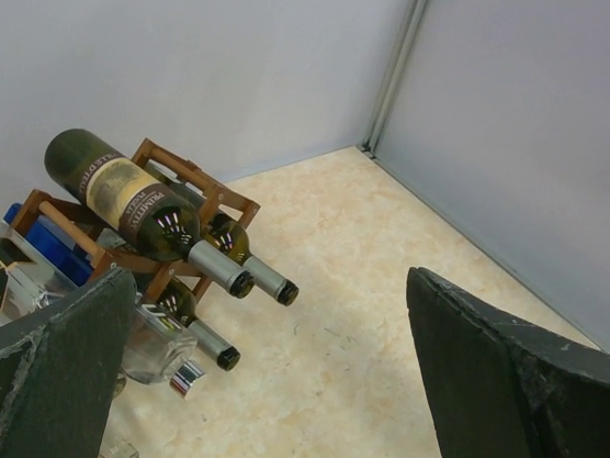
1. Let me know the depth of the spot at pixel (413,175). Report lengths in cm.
Around 110.3 centimeters
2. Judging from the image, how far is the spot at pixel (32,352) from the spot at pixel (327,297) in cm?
Around 69.5 centimeters
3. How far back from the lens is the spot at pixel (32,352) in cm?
Around 8.2 centimeters
